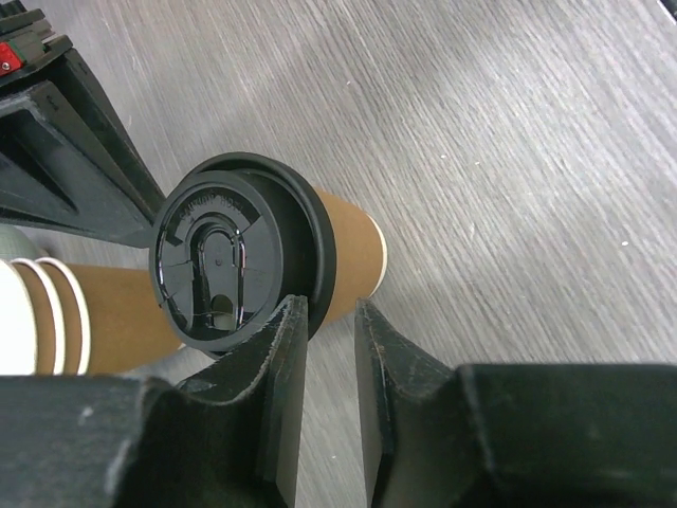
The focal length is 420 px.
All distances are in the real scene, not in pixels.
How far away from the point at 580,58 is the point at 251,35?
0.683 ft

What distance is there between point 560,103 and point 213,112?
0.754 ft

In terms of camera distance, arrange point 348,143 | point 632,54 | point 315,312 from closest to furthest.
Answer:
point 315,312 → point 632,54 → point 348,143

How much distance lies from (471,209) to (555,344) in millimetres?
77

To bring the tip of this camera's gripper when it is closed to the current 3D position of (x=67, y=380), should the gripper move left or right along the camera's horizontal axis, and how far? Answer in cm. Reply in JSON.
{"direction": "left", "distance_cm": 2.0}

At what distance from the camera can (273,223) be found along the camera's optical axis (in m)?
0.141

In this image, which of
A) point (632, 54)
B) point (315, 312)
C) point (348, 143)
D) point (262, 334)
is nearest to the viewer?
point (262, 334)

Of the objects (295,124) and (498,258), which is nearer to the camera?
(498,258)

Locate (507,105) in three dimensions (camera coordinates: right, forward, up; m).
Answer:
(0.083, 0.205, 0.075)

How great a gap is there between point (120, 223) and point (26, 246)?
0.950 feet

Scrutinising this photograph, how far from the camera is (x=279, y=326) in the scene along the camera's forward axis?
4.44 inches

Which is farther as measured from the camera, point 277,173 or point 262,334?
point 277,173

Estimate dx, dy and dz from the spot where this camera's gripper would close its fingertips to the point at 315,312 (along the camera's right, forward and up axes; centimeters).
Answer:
(-0.5, 0.2, -0.2)

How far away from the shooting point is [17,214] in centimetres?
16.7

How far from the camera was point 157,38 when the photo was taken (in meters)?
0.338

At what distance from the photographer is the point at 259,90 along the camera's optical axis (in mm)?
284

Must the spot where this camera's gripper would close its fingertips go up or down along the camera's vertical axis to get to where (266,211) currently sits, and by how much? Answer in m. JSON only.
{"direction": "up", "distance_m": 0.034}

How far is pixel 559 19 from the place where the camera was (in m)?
0.193

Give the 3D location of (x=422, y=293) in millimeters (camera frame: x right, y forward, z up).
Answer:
(45, 227, -20)

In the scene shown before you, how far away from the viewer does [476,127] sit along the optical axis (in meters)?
0.212

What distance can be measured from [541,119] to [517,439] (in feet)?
0.660

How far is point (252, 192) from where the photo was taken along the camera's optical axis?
0.473ft

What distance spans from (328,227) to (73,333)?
0.168m

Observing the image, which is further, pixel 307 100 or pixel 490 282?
pixel 307 100

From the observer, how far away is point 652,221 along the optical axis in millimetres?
176

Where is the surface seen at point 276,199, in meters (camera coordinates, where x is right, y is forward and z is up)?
(-0.022, 0.146, 0.020)

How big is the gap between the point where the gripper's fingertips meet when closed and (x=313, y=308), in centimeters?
0.6
